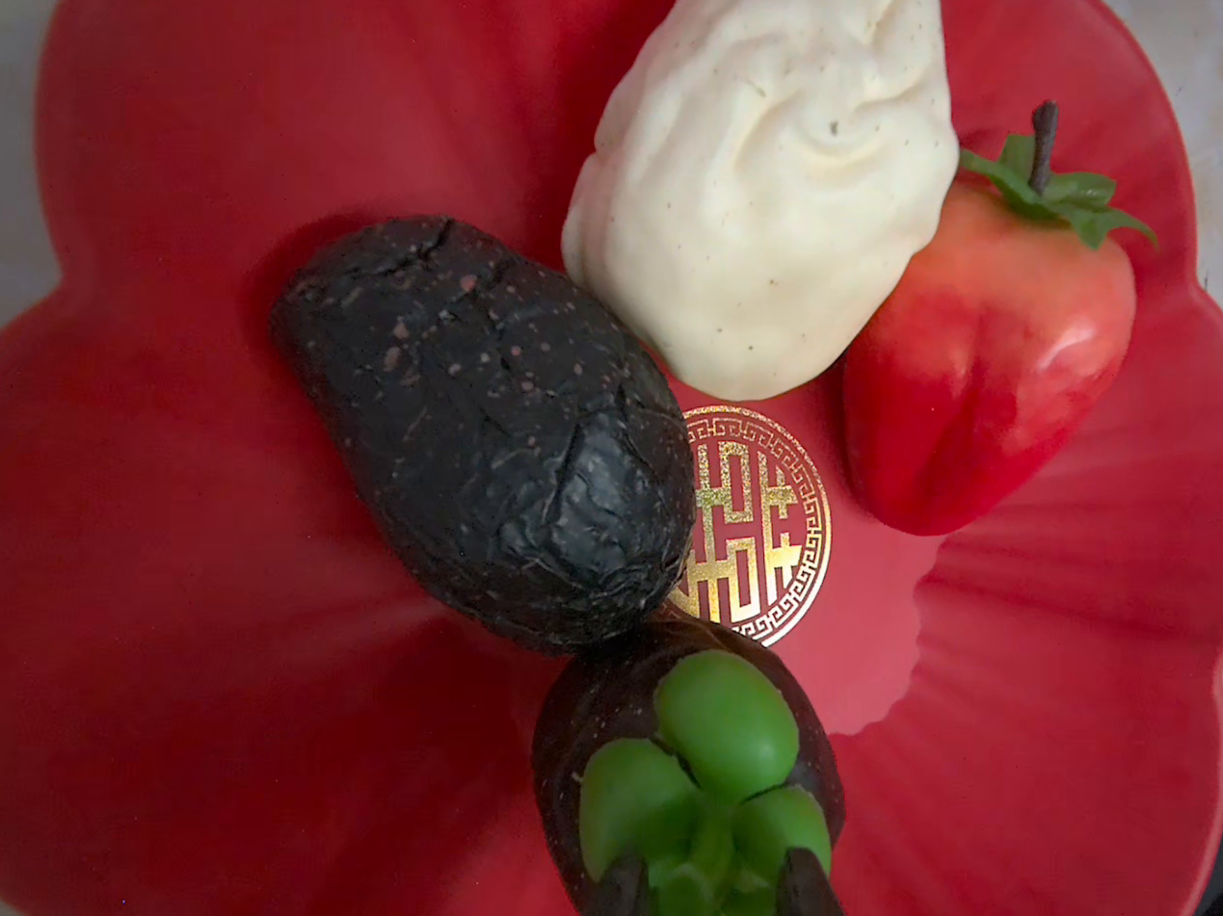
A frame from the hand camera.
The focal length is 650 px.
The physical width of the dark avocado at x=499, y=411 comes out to 0.050 meters.
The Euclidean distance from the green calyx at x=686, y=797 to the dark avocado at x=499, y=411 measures 0.061 meters.
